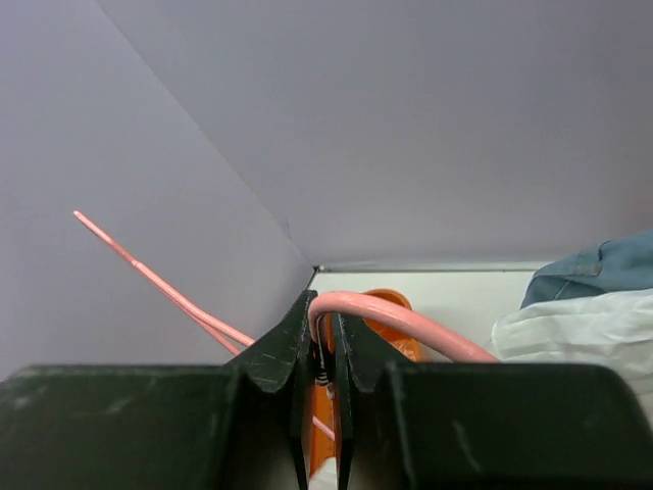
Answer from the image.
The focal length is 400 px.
is the spot at pixel (x=503, y=310) nearer to camera compared to the spot at pixel (x=51, y=168)
Answer yes or no.
Answer: No.
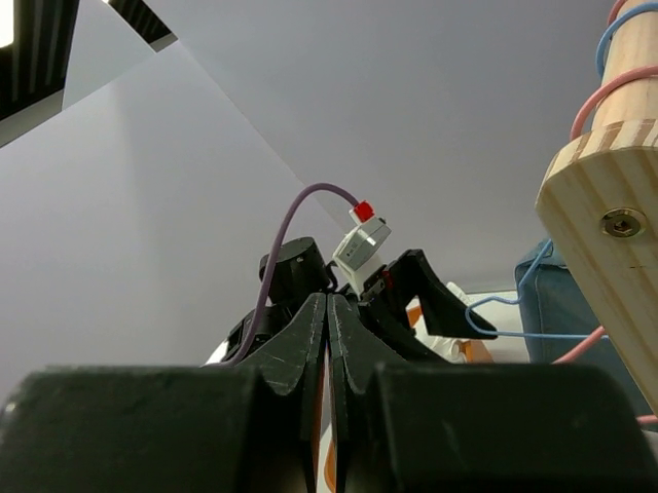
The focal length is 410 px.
is the spot at pixel (x=108, y=86) nearer to camera compared to the spot at pixel (x=233, y=79)
Answer yes or no.
Answer: Yes.
